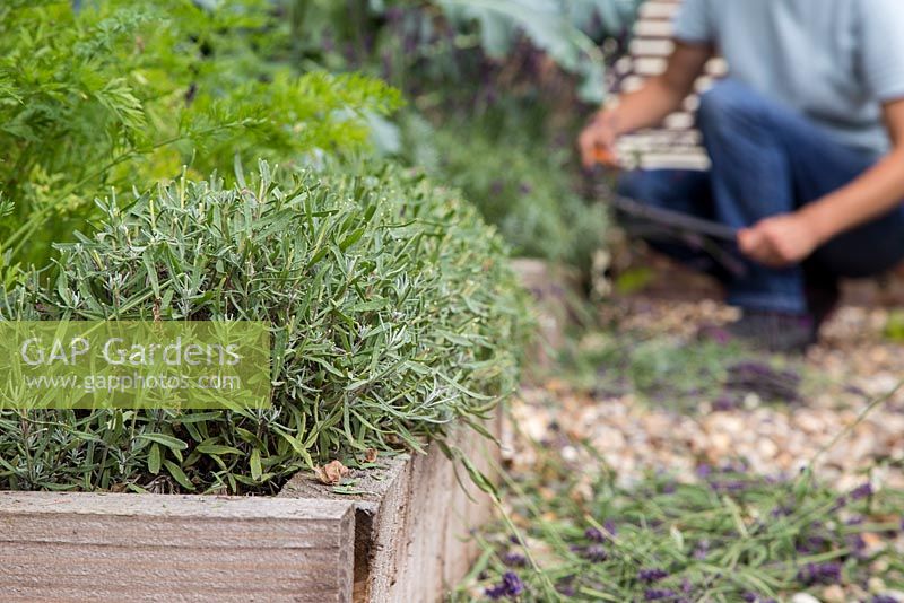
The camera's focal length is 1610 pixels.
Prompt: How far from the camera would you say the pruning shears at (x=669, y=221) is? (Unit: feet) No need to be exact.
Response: 10

